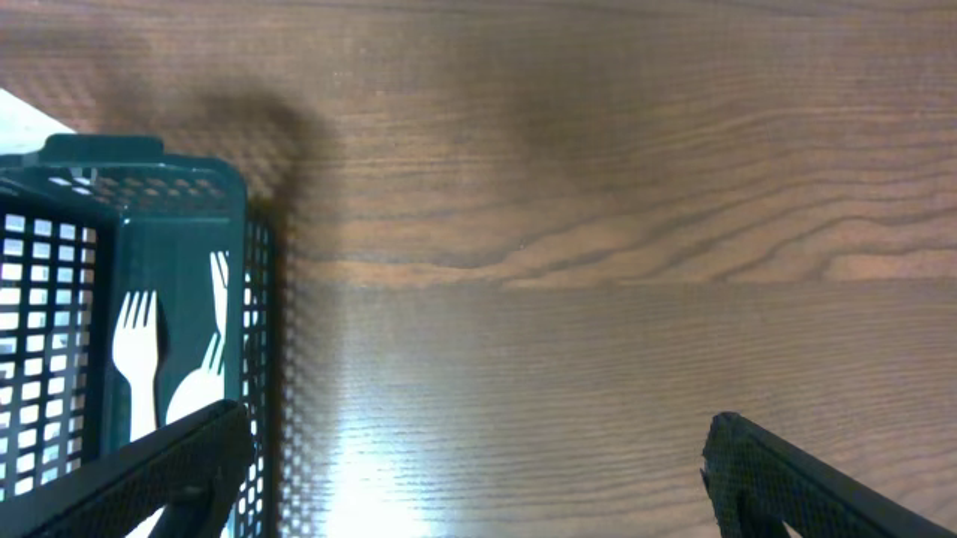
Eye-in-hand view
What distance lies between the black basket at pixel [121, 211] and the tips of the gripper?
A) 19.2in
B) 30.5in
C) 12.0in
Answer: C
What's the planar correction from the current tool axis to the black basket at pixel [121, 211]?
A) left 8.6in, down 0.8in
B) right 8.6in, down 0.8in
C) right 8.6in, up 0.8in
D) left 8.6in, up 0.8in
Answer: A
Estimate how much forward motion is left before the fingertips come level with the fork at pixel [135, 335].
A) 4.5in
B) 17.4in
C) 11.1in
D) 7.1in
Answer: D
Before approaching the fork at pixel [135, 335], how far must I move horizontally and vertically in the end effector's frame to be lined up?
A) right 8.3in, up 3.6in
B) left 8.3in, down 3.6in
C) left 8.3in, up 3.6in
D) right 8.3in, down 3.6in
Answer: B
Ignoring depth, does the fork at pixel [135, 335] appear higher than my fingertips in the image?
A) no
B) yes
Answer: B
